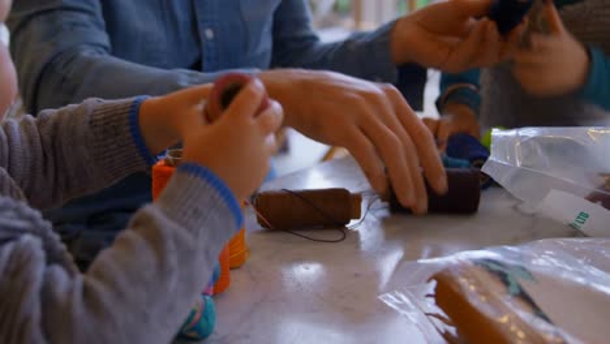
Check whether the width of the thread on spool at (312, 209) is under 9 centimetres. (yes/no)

yes

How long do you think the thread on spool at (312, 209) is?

approx. 10.0 centimetres

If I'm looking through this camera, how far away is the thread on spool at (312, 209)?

approx. 75.9 centimetres

